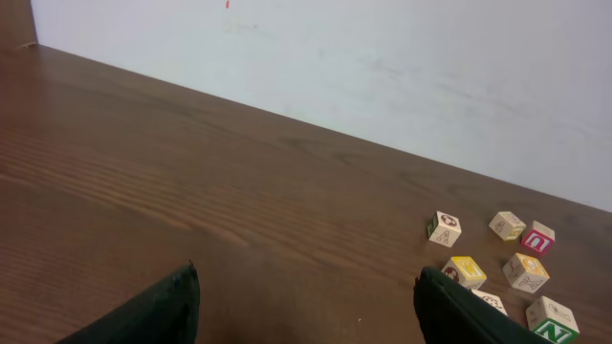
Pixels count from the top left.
gripper aperture needed for the whitish block at column 443, row 227? -> 4 centimetres.
How far away does the whitish block at column 443, row 227 sit from the point where this was shot? -> 39 centimetres.
What distance is the red-faced block at column 538, row 237 from the camera at? -> 43 centimetres.
